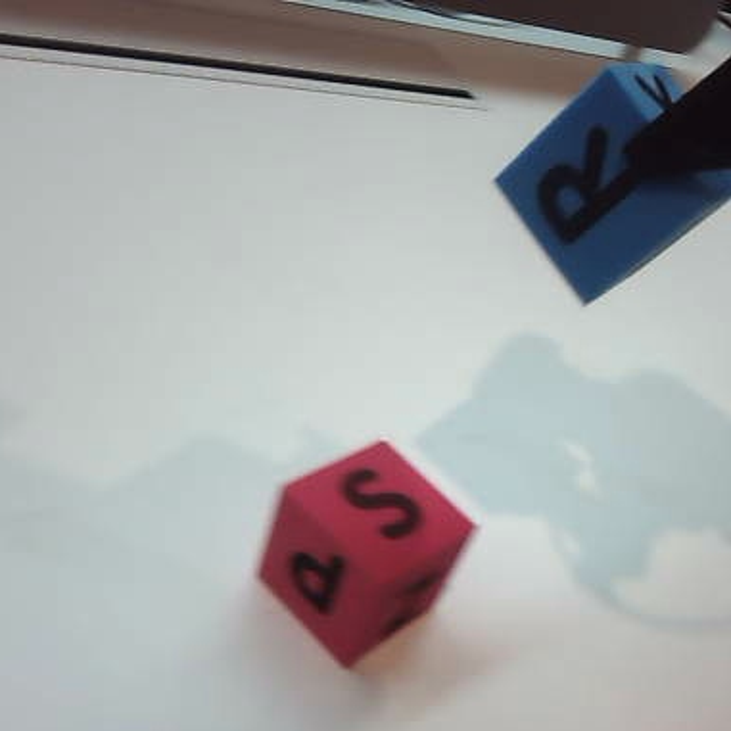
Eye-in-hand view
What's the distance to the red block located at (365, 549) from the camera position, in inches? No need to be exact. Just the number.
12
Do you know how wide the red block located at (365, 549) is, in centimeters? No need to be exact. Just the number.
7
